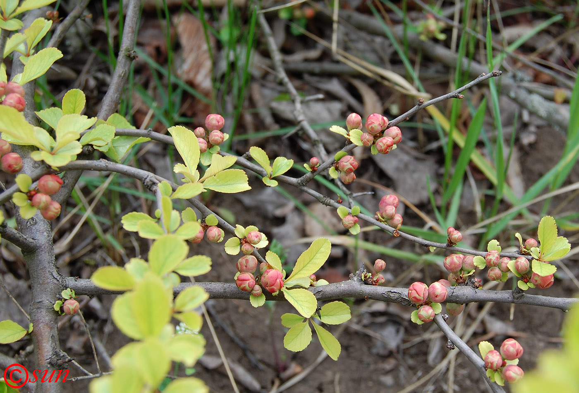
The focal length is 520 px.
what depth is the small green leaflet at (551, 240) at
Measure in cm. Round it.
~26 cm.
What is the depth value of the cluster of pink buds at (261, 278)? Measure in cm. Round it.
~26 cm.
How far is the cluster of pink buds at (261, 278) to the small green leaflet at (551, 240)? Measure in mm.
~147 mm.
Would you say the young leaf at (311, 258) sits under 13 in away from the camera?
Yes.
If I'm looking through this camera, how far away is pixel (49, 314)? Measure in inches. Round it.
~11 in.
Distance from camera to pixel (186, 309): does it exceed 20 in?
No.
